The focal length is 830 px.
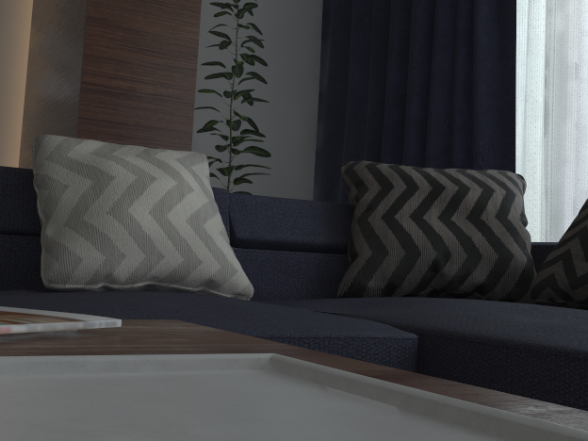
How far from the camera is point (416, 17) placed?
13.0ft

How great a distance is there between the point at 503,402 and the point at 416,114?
3612 millimetres

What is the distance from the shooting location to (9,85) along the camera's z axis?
13.5 feet

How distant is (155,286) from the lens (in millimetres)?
1940

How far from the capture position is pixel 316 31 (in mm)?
4826

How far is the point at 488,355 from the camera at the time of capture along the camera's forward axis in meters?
1.40

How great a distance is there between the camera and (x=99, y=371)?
423 millimetres

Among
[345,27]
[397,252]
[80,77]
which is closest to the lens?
[397,252]

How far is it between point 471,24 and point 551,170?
2.83ft

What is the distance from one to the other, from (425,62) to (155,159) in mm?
2187

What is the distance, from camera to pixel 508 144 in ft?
11.3

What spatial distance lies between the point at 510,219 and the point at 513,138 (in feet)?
3.63

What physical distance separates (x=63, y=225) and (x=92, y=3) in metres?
1.53

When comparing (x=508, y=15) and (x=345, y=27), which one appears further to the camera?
(x=345, y=27)

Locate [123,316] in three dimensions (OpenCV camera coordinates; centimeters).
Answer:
(-27, 15, 136)

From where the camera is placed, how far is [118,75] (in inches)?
125

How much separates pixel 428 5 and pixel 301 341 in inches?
115

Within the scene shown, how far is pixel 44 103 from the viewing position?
3.62 m

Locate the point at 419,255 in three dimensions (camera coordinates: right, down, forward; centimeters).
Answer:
(35, 10, 233)

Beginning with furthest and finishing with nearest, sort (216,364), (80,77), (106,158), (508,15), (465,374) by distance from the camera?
(508,15)
(80,77)
(106,158)
(465,374)
(216,364)

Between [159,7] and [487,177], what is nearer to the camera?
[487,177]

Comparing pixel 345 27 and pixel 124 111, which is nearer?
pixel 124 111

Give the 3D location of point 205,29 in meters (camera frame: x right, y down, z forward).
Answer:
(-0.48, -1.03, 4.49)
